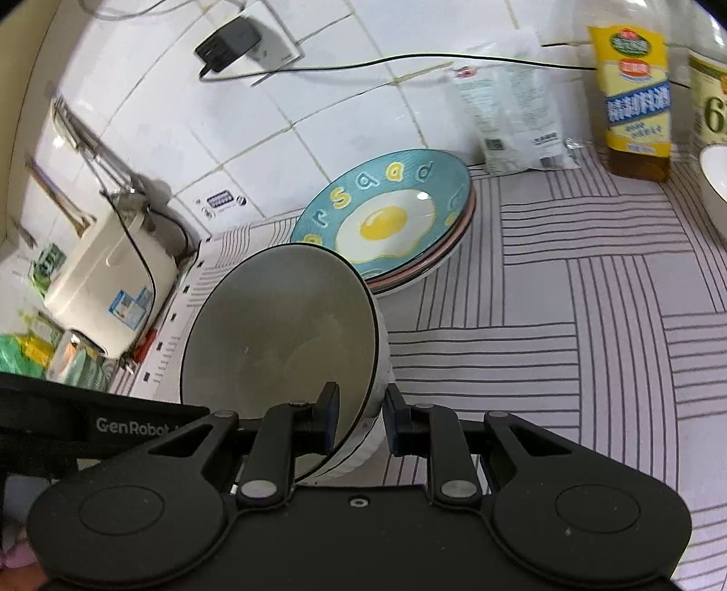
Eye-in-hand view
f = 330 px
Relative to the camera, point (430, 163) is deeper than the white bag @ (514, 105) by 8.5 cm.
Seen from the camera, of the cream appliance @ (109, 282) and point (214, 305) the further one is the cream appliance @ (109, 282).
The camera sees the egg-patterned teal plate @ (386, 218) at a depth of 34.1 cm.
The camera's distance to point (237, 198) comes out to 52.1 cm.
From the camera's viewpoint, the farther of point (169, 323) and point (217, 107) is point (169, 323).
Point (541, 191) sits 29.2 cm from the camera.
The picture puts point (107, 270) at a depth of 45.7 cm.
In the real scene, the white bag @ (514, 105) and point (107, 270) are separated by 62.3 cm, point to point.
